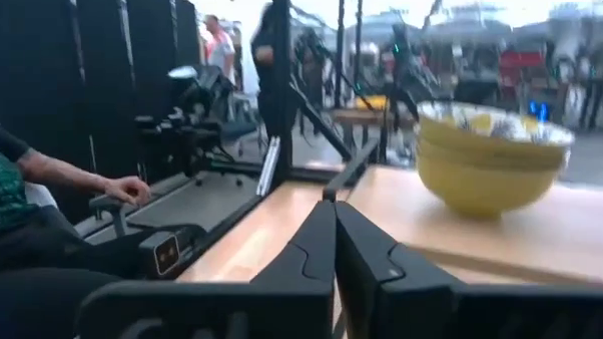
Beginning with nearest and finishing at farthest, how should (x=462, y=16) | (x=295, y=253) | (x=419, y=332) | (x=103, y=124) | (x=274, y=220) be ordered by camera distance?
(x=419, y=332), (x=295, y=253), (x=274, y=220), (x=103, y=124), (x=462, y=16)

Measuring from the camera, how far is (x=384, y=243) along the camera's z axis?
0.240ft

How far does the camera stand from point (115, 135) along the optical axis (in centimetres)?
169.5

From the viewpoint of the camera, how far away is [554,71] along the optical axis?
2.677 meters

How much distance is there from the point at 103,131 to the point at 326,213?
1.869 meters

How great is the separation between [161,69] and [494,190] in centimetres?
201.9

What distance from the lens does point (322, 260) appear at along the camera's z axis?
65 millimetres

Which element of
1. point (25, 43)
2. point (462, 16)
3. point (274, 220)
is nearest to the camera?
point (274, 220)

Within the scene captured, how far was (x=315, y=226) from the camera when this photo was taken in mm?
82

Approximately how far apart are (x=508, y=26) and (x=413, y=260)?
11.100ft

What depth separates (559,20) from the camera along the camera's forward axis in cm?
259.0

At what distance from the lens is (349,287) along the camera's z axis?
0.077m

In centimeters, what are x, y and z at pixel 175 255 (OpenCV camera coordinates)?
(-17.6, 11.9, 44.9)

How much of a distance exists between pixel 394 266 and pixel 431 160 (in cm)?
24.3

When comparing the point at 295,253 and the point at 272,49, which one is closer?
the point at 295,253

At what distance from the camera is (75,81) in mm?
1507

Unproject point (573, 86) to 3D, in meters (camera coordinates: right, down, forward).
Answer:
(2.221, -0.675, 2.641)

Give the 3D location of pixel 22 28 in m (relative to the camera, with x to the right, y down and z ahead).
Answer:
(-1.152, -0.581, 1.310)

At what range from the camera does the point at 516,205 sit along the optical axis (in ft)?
0.843

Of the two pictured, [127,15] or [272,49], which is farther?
[127,15]

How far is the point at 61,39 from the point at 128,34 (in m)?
0.347

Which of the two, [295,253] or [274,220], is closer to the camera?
[295,253]

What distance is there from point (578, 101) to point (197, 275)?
3.376m
